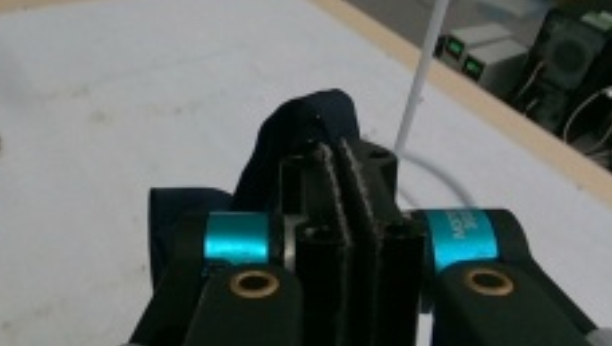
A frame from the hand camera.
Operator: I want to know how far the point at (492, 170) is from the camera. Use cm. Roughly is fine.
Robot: About 42 cm.
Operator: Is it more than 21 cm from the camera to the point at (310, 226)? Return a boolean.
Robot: False
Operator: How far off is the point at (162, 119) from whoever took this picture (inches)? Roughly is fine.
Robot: About 16 in.
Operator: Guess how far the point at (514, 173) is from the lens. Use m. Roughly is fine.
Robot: About 0.42 m.
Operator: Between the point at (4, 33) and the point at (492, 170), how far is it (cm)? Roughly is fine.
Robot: About 40 cm.
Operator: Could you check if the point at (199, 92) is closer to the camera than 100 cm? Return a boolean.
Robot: True
